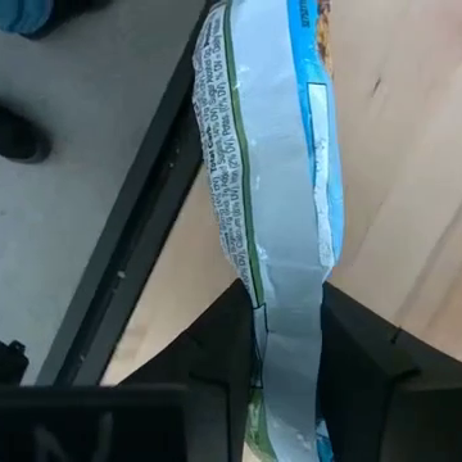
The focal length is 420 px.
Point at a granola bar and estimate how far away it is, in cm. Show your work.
Position in the image: (270, 167)
Endpoints: (219, 240), (343, 219)
Size in pixels = √((343 − 219)² + (240 − 219)²) = 126 px
Actual size ≈ 2.7 cm
Depth = focal length × actual size / size in pixels = 420 × 2.7 / 126 = 9.0 cm
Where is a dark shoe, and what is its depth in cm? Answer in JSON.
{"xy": [8, 128], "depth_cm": 99.9}
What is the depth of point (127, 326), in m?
0.13
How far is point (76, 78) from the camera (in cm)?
102.5
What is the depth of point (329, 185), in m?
0.09
